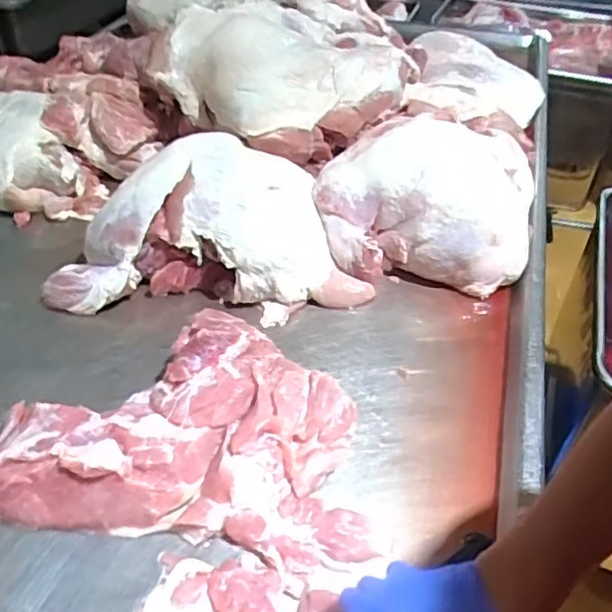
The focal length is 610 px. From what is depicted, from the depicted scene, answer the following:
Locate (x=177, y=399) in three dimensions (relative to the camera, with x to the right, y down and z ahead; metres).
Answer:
(-0.135, 0.098, 0.642)

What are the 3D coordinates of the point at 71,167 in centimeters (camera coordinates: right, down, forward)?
(-38.2, -22.5, 99.0)

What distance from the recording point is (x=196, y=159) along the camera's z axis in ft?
2.83

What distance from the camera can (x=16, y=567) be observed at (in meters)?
0.57

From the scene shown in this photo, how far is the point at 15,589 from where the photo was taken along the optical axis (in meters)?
0.56

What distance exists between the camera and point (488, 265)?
85.6 cm

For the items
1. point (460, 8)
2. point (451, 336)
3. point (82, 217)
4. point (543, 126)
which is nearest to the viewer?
point (451, 336)

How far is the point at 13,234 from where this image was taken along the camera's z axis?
969 mm

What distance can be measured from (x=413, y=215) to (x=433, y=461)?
0.35 meters

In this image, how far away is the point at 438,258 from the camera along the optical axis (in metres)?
0.86

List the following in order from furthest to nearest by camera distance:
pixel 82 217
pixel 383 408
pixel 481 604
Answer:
pixel 82 217 → pixel 383 408 → pixel 481 604

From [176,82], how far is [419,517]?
2.610 ft

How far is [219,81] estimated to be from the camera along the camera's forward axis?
3.215 ft

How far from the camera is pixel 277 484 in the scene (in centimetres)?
62.1

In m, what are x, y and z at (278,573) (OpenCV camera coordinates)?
(-0.025, 0.247, 0.562)

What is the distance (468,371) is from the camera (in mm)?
771

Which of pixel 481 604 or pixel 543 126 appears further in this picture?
pixel 543 126

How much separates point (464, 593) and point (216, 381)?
1.093 ft

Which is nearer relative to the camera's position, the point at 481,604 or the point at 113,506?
the point at 481,604

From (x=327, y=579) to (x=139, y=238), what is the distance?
481 mm

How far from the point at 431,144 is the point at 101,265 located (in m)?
0.51

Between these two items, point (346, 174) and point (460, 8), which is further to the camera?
point (460, 8)

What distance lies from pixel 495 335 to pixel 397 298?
14.4cm
